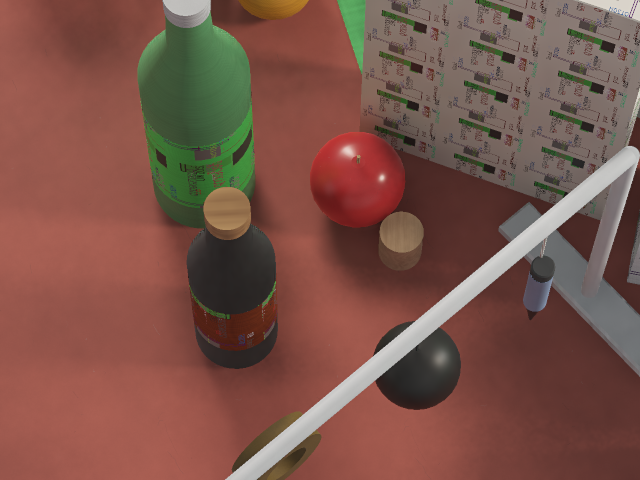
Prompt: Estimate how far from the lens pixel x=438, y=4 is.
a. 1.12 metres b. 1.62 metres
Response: b. 1.62 metres

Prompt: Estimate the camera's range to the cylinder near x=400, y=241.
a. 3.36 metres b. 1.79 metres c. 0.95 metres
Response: b. 1.79 metres

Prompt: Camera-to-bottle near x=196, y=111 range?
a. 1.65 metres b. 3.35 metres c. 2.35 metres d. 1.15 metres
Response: a. 1.65 metres

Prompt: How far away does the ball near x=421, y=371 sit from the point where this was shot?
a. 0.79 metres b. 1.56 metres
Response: b. 1.56 metres

